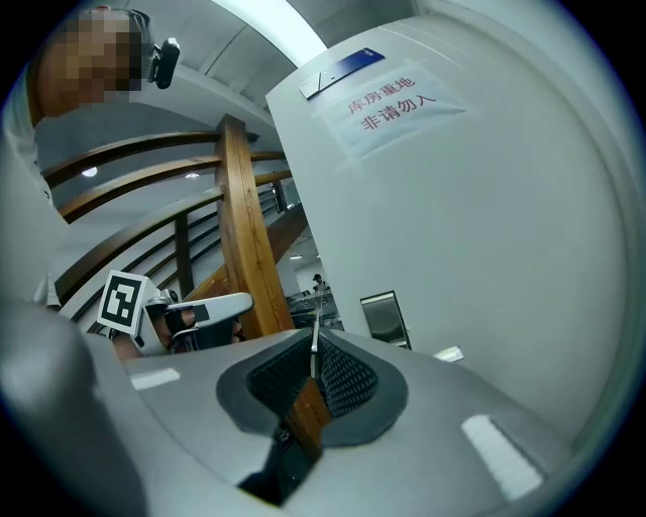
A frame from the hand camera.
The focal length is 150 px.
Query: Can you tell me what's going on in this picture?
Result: A gripper's dark padded fingers point toward a pale door with a Chinese notice on it, while a person wearing a head-mounted camera stands to the left near a wooden railing.
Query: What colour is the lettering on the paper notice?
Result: Red
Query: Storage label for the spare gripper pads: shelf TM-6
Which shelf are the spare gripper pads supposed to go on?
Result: Shelf TM-6
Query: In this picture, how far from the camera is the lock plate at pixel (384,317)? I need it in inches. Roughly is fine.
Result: approximately 11 inches
